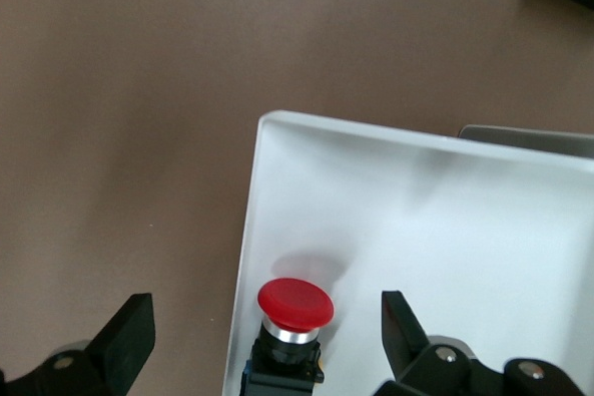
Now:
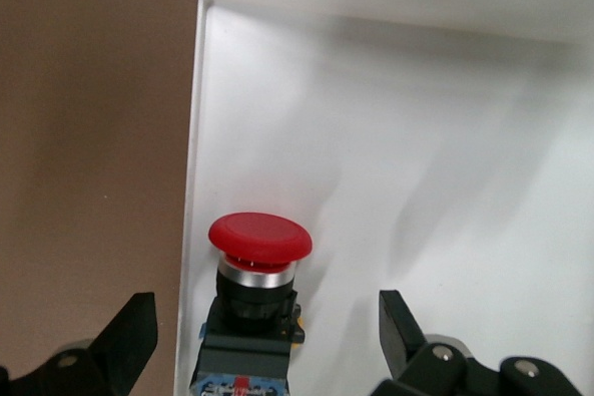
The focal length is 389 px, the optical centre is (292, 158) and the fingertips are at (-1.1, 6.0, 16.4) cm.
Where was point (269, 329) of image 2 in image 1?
[298, 370]
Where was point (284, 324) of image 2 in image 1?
[309, 366]
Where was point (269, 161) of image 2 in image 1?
[304, 240]
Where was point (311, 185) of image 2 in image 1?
[334, 260]
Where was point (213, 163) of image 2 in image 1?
[262, 241]
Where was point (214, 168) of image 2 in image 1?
[263, 244]
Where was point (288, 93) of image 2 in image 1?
[322, 190]
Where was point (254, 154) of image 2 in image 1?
[293, 235]
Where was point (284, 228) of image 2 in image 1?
[314, 299]
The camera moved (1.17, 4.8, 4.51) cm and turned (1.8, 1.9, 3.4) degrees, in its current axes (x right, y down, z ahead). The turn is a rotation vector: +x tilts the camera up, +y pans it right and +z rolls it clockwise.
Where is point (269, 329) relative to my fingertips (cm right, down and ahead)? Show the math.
Same point in image 1: (298, 370)
Lens distortion: small
Without the rotation = (298, 370) rotated by (-1.8, -1.9, -3.4) degrees = (298, 386)
Disparity in y = 386 - 329 = 57 px
Pixels from centre = 386 - 158 = 228 px
Depth = (focal length * move down - pixels from centre * move ahead) / disparity = (389 * 4.8 - 228 * 4.51) / 57 = (1867.2 - 1028.28) / 57 = 838.92 / 57 = 14.7 cm
Right of the camera = (x - centre x) * depth / focal length = (269 - 292) * 14.7 / 389 = -0.9 cm
Down from the camera = (y - centre y) * depth / focal length = (329 - 158) * 14.7 / 389 = 6.5 cm
From the fingertips = (right, down, depth) - fingertips = (-0.9, 6.5, 14.7) - (-1.1, 6.0, 16.4) = (0.2, 0.5, -1.7) cm
Between the fingers? yes
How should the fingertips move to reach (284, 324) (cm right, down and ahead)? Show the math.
Same point in image 1: (309, 366)
Lens distortion: small
Without the rotation = (309, 366) rotated by (-1.8, -1.9, -3.4) degrees = (309, 381)
Disparity in y = 381 - 324 = 57 px
Pixels from centre = 381 - 158 = 223 px
Depth = (focal length * move down - pixels from centre * move ahead) / disparity = (389 * 4.8 - 223 * 4.51) / 57 = (1867.2 - 1005.73) / 57 = 861.47 / 57 = 15.1 cm
Right of the camera = (x - centre x) * depth / focal length = (284 - 292) * 15.1 / 389 = -0.3 cm
Down from the camera = (y - centre y) * depth / focal length = (324 - 158) * 15.1 / 389 = 6.4 cm
From the fingertips = (right, down, depth) - fingertips = (-0.3, 6.4, 15.1) - (-1.1, 6.0, 16.4) = (0.8, 0.4, -1.3) cm
Between the fingers? yes
